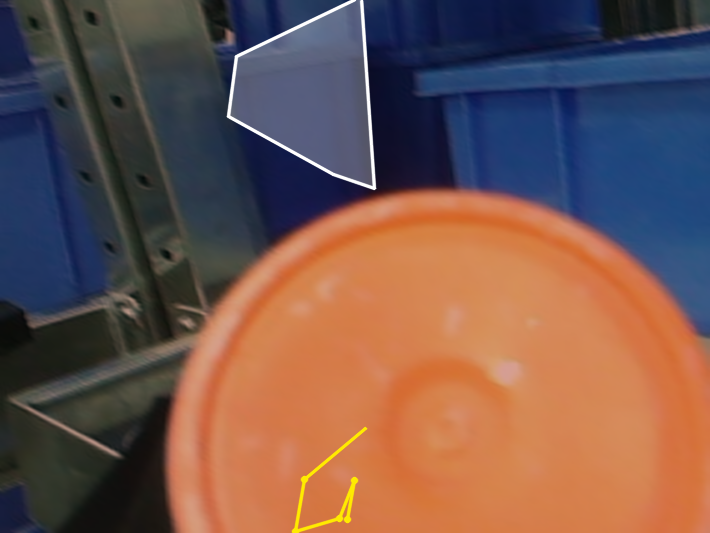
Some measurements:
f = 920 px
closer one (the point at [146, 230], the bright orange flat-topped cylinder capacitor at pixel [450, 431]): the bright orange flat-topped cylinder capacitor at pixel [450, 431]
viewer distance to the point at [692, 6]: 0.907 meters
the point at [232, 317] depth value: 0.093 meters
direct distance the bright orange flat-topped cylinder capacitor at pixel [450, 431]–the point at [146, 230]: 0.546 meters
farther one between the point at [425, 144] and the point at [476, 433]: the point at [425, 144]
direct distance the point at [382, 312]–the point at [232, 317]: 0.015 meters
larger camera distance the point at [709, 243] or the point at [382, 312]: the point at [709, 243]
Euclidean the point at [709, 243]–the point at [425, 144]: 0.453 meters
